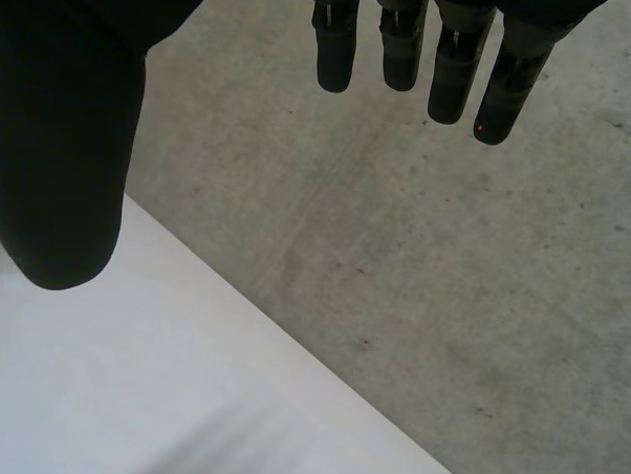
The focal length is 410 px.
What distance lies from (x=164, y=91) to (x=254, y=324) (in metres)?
0.499

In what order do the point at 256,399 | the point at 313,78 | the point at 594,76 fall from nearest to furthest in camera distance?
the point at 256,399 < the point at 594,76 < the point at 313,78

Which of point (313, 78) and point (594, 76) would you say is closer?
point (594, 76)

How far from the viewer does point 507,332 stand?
24.49 inches

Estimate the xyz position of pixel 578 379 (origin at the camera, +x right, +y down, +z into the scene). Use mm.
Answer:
(382, 207, 592)

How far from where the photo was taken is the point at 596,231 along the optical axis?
587 millimetres

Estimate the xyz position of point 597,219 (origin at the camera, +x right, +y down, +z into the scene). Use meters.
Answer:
(0.408, -0.025, 0.587)

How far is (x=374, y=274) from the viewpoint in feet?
2.251

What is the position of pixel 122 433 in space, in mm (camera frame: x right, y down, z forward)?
(-160, 163, 341)

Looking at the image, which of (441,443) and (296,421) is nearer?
(296,421)

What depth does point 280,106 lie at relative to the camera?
29.23 inches

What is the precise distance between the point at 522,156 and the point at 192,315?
0.539 m

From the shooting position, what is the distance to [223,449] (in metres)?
0.392

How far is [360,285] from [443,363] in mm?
180

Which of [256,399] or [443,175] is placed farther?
[443,175]

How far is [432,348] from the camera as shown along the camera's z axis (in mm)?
656

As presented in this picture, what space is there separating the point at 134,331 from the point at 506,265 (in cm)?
52.4

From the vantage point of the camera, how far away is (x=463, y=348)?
2.105 feet

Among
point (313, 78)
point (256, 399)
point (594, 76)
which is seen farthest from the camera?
point (313, 78)

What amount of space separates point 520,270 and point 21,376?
0.620 meters

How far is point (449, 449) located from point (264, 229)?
0.474m

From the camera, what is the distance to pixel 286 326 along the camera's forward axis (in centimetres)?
73.2

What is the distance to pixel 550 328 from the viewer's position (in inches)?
23.78
